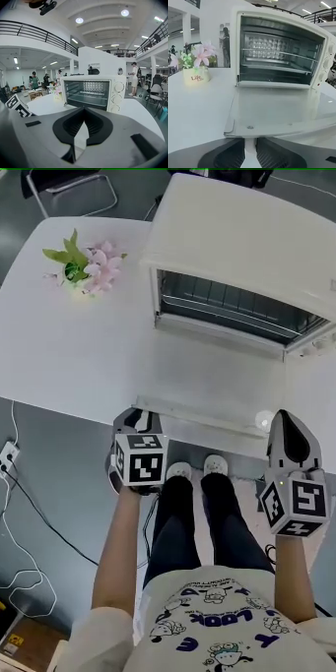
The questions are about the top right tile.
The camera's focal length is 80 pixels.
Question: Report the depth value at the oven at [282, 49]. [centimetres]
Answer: 48.5 cm

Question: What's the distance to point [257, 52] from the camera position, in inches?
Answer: 19.3 in

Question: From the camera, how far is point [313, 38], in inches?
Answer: 10.5 in

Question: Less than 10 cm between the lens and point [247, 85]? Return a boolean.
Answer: false

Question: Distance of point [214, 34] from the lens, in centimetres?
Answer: 321.4 cm

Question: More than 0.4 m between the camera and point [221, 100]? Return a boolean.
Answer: false

